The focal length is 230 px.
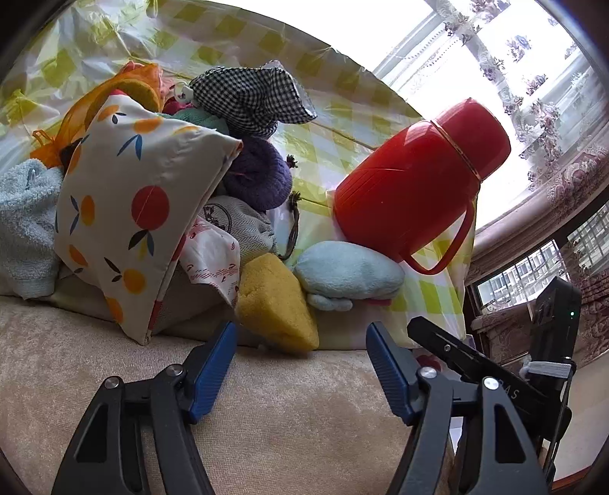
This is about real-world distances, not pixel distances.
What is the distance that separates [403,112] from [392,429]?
71.4 cm

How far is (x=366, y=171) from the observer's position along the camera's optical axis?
0.820 feet

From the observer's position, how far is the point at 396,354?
0.087 metres

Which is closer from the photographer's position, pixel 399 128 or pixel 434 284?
pixel 434 284

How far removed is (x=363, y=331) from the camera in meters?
0.226

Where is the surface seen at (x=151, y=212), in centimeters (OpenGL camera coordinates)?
(-6.3, 2.1, -8.4)

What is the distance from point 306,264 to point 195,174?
0.370ft

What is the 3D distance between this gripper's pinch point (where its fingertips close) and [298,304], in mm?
26

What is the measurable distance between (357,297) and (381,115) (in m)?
0.553

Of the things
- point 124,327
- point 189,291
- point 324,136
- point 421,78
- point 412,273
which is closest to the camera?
point 124,327

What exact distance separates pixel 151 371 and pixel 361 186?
0.258 m

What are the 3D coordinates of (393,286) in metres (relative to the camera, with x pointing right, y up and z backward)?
(0.086, -0.022, -0.204)

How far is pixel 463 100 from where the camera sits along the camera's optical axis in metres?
0.160

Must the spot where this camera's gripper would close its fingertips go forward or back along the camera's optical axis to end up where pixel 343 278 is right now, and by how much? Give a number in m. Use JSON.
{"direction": "forward", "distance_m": 0.045}

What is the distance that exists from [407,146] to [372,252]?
12.0 centimetres

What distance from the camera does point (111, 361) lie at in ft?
0.260

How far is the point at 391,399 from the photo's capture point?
0.077m

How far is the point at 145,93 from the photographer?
133mm

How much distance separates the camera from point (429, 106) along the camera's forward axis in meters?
0.577

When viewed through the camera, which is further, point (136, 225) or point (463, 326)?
point (463, 326)

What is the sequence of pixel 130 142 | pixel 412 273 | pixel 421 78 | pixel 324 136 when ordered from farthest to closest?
pixel 421 78 > pixel 324 136 > pixel 412 273 > pixel 130 142

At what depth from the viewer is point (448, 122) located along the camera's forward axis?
0.173 metres

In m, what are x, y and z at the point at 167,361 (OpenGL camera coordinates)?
(-0.071, -0.053, -0.103)

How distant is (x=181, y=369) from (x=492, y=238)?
1.417 meters

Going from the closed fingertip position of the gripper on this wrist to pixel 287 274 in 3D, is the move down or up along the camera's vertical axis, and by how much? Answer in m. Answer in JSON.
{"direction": "up", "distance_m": 0.026}

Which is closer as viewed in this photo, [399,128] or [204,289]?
[204,289]

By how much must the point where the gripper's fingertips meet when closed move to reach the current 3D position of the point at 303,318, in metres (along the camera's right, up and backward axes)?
(0.002, -0.003, -0.024)
